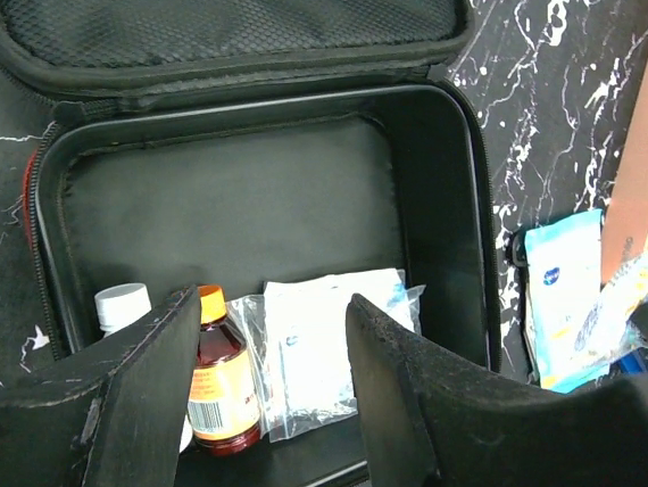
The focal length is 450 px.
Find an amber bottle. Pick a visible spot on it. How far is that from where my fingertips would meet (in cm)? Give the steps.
Where the fingertips would meet: pixel (270, 302), depth: about 14.9 cm
Amber bottle: pixel (218, 379), depth: about 26.1 cm
Forward = object depth - fingertip depth = 26.1 - 14.9 = 11.2 cm
Right of the fingertips: about -3.2 cm
Down from the fingertips: about 6.0 cm
Distance = sqrt(forward^2 + right^2 + down^2) = sqrt(11.2^2 + (-3.2)^2 + 6.0^2) = 13.1 cm
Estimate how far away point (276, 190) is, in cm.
30.8
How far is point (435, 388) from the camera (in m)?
0.071
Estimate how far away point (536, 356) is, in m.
0.417
